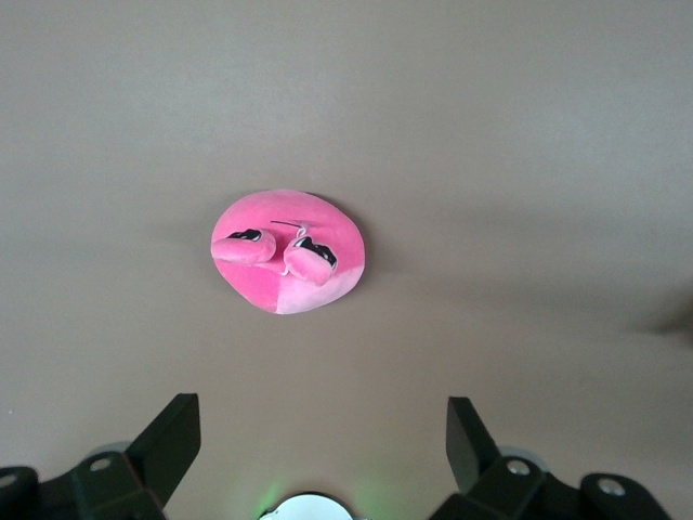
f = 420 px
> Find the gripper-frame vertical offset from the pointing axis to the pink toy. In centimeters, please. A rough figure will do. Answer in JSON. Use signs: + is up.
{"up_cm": 6}
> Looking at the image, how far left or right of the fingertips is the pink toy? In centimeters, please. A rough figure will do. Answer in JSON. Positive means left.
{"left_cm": 5}
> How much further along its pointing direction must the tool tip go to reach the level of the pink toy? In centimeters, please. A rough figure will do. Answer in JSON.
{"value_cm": 25}
